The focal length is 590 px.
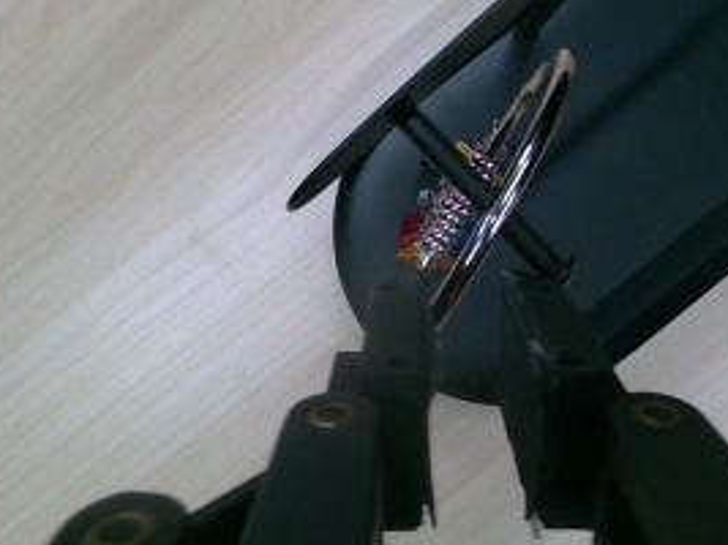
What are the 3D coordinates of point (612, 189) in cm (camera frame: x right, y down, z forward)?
(11.8, -4.0, 27.4)

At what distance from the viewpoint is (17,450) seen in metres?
0.295

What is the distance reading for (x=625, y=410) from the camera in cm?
7.0

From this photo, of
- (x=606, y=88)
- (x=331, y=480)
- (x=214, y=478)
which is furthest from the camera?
(x=214, y=478)

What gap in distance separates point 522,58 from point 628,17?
5.3 centimetres

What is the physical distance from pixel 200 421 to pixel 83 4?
0.661 feet

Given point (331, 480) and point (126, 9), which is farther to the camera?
point (126, 9)

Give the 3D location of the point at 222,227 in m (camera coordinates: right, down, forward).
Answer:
(-0.066, -0.021, 0.285)

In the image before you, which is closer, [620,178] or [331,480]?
[331,480]

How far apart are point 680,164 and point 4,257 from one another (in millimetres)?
323

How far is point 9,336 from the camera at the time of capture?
29.2 cm

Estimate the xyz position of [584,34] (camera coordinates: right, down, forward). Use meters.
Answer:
(0.103, -0.111, 0.270)

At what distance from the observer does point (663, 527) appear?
53 millimetres

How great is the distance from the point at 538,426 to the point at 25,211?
282 mm

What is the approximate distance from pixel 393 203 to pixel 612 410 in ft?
0.705

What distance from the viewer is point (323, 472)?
0.062m

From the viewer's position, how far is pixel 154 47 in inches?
11.11

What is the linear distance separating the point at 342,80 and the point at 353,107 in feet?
0.044

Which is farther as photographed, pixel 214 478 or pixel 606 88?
pixel 214 478

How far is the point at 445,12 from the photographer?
0.904 ft

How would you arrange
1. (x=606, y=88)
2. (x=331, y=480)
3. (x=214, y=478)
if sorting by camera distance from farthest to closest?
(x=214, y=478) > (x=606, y=88) > (x=331, y=480)

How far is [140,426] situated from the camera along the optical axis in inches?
11.50

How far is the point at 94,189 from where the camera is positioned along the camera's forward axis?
0.287 meters
